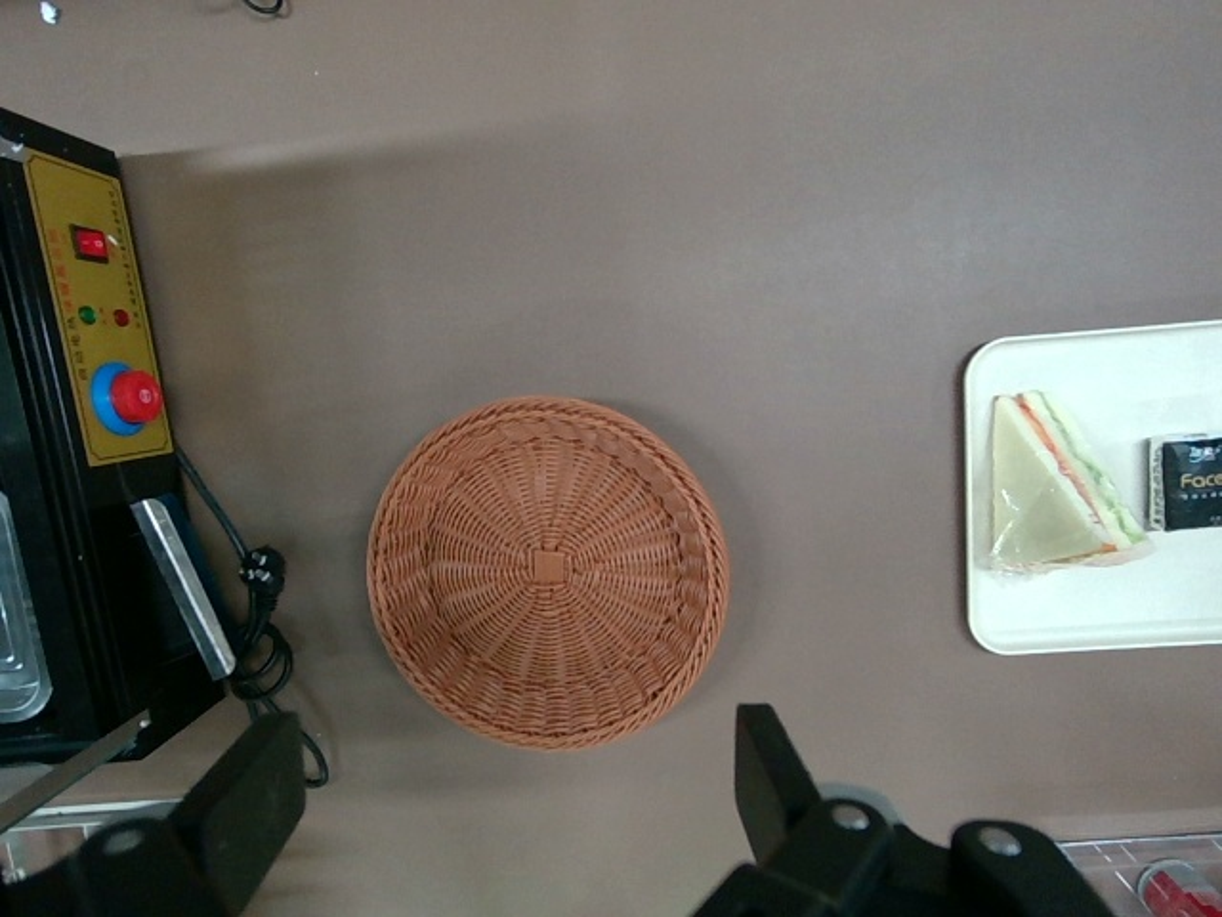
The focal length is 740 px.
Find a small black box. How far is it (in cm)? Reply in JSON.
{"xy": [1188, 488], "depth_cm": 57.5}
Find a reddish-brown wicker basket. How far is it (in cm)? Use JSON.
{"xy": [548, 570], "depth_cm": 63.8}
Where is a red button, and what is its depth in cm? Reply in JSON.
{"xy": [140, 398], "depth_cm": 57.3}
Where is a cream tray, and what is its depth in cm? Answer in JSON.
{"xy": [1070, 633], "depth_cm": 62.6}
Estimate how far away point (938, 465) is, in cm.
61.5
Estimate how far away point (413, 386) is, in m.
0.634
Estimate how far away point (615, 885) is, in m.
0.688
